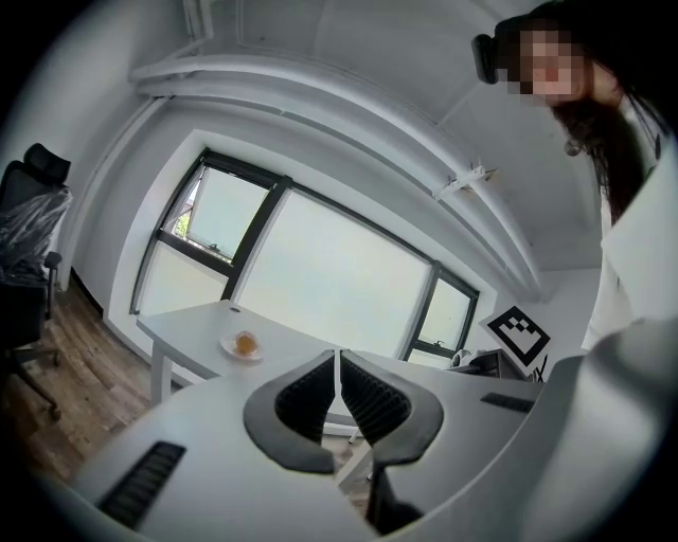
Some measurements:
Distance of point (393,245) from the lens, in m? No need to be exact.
1.52 m
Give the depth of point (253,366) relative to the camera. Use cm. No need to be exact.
39 cm
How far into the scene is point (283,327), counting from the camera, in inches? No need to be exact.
34 in
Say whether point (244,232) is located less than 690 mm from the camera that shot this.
no
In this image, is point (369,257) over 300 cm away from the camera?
no
